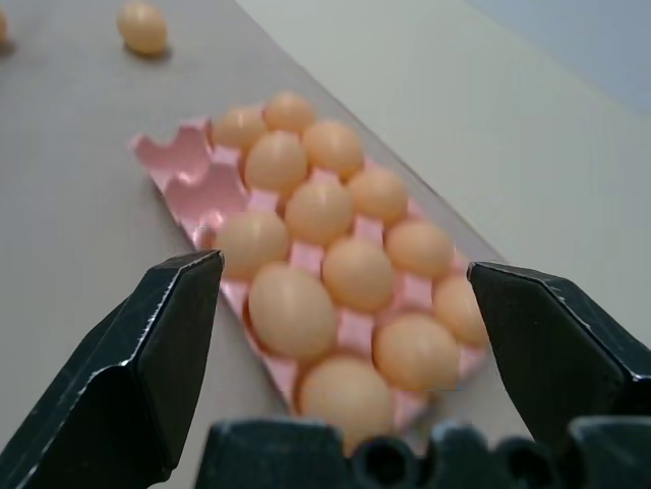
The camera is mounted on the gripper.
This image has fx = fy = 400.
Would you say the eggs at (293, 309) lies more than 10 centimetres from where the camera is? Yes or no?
yes
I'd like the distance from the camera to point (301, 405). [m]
0.176 metres
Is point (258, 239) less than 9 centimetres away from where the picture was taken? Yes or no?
no
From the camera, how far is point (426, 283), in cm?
22.5 centimetres
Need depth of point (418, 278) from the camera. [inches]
8.9 inches
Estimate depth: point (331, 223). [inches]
8.9 inches
